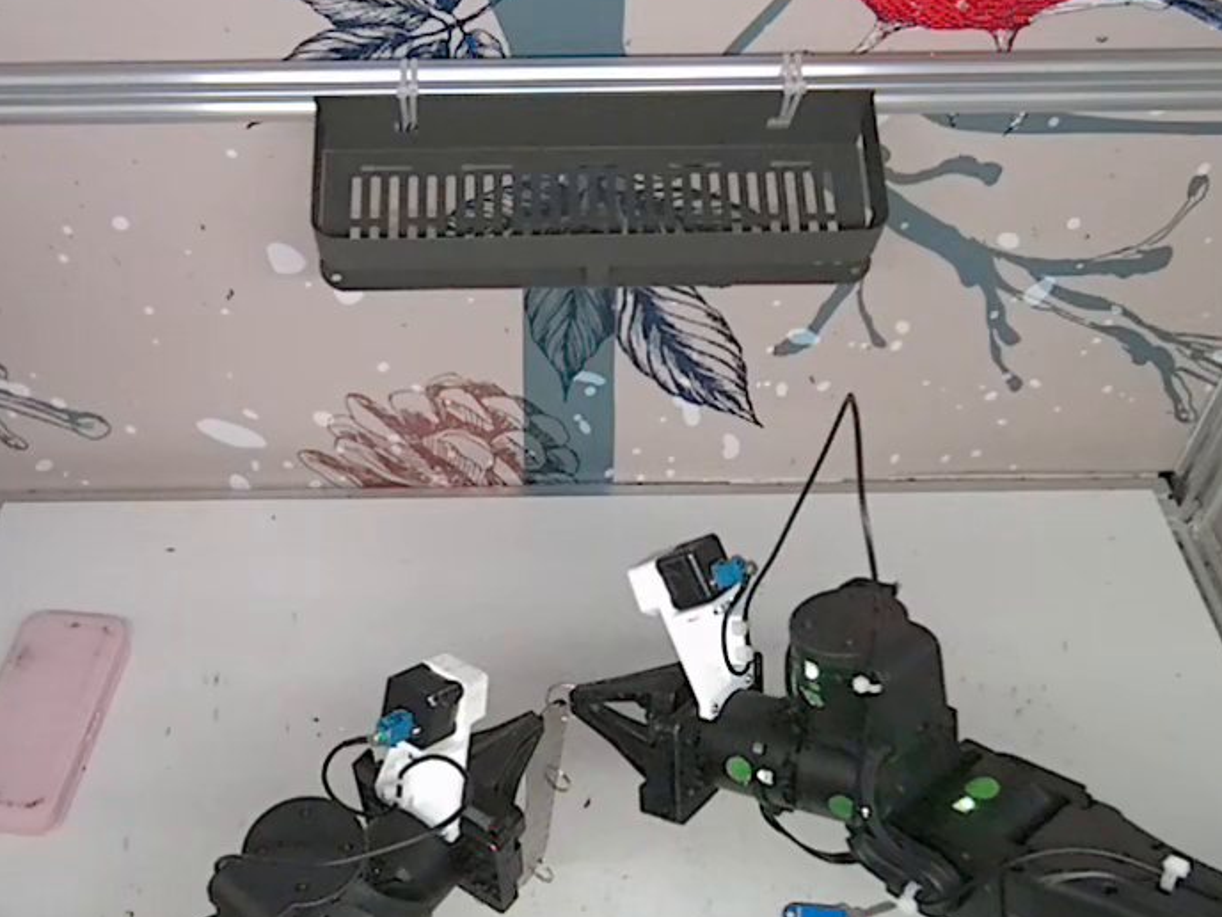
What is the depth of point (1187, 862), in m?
0.547
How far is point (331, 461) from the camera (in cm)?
128.2
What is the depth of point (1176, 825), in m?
1.012
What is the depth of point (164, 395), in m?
1.222
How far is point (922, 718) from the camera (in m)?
0.618
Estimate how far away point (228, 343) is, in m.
1.178
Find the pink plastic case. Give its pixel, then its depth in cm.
(22, 766), 103.0 cm
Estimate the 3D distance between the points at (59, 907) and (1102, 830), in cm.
73.7
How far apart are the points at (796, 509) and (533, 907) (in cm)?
42.6
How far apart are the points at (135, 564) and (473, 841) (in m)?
0.679
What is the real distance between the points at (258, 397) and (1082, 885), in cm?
88.6
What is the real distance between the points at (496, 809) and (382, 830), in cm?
6.1
